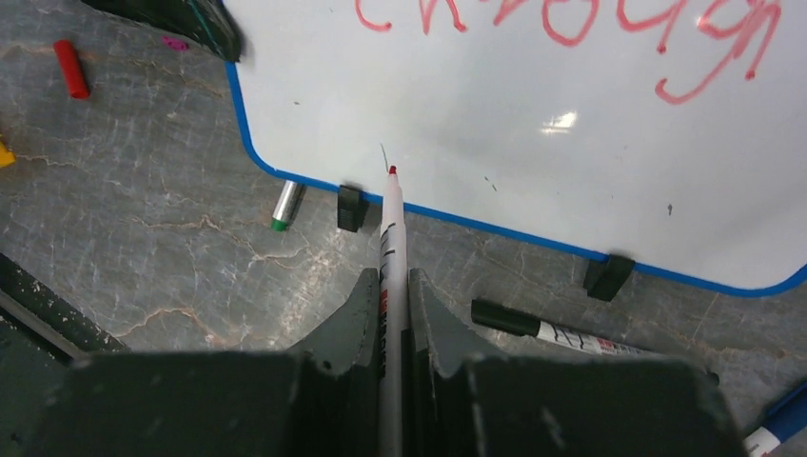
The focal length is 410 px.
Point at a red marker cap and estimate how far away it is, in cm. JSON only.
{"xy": [66, 51], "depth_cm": 30.3}
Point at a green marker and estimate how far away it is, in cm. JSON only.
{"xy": [284, 209], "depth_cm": 27.0}
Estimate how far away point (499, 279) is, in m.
0.255
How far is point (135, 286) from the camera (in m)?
0.296
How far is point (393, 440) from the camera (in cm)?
8.6
